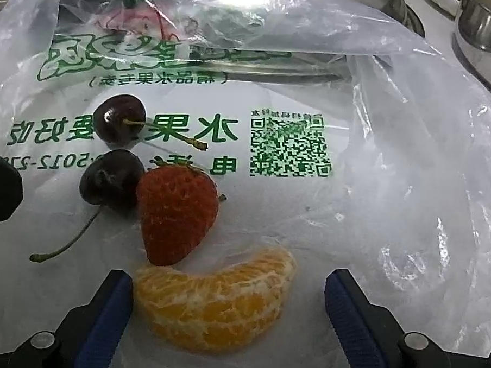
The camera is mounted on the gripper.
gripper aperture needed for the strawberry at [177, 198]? 3.0 cm.
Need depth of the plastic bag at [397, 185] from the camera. 13.3 cm.
